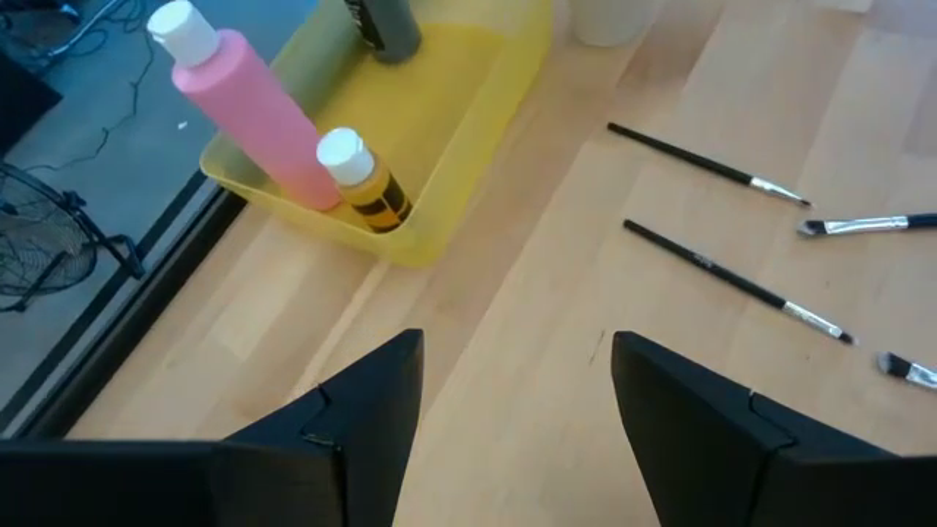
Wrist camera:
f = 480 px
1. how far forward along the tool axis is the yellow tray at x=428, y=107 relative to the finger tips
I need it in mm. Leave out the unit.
331
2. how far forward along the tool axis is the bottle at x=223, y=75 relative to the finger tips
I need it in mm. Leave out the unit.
190
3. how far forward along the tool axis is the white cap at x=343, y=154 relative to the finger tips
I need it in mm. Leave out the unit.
177
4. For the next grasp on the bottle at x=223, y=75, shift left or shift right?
left
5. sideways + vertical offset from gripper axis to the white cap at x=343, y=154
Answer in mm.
left by 84, then up by 24
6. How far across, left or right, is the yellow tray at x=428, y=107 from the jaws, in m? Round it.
left by 0.05
